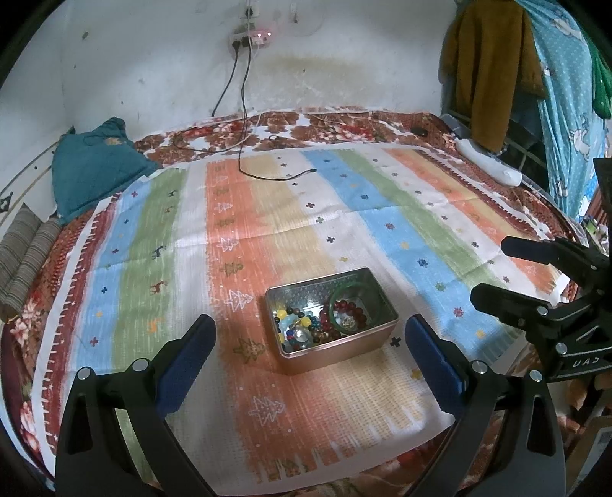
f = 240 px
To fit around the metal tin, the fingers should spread 11.0 cm.
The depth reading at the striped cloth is 49.0 cm.
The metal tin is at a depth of 25.6 cm.
